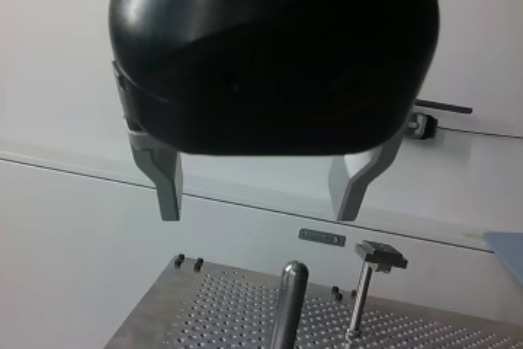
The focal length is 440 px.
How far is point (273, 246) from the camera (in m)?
1.15
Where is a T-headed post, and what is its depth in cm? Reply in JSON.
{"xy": [379, 258], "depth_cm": 46.4}
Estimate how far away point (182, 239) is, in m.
1.17
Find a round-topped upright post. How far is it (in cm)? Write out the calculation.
Location: (291, 291)
Edges: (277, 303), (301, 308)
Apparent size = √((301 - 277)² + (308 - 303)²) = 25 px
Actual size ≈ 1.1 cm
Depth = focal length × actual size / apparent size = 440 × 1.1 / 25 = 19.4 cm
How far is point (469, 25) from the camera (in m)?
1.25
